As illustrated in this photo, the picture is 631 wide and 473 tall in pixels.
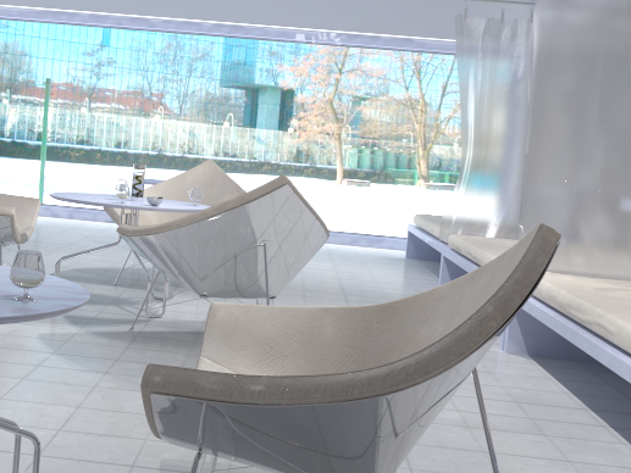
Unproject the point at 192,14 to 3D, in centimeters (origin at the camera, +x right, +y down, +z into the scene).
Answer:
(-116, -210, 1005)

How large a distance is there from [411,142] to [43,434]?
9.28 m

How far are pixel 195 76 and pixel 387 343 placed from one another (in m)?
9.65

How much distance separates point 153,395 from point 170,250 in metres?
2.62

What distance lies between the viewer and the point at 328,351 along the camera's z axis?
102 inches

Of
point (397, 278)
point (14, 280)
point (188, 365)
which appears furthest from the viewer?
point (397, 278)

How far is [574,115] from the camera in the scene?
5200 mm

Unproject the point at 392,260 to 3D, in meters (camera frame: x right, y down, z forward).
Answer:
(0.64, 0.20, 9.33)

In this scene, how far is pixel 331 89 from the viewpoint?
11906 mm

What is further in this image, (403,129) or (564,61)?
(403,129)

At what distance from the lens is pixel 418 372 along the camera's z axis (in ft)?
6.13

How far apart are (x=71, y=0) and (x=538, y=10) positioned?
19.8ft

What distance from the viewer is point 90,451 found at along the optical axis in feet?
9.55

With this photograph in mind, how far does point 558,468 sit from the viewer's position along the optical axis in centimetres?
330

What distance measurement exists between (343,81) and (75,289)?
990cm

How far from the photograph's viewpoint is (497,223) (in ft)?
24.4

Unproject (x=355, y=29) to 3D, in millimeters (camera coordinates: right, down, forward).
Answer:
(372, -1927, 10100)

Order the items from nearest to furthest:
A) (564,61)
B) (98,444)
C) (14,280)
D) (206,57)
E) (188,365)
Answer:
(14,280)
(98,444)
(188,365)
(564,61)
(206,57)

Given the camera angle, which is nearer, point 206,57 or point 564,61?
point 564,61

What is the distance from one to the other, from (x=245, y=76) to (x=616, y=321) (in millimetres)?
8589

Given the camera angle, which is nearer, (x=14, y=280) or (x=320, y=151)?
(x=14, y=280)

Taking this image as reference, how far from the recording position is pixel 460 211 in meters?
7.42

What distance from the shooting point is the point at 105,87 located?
11.8 m
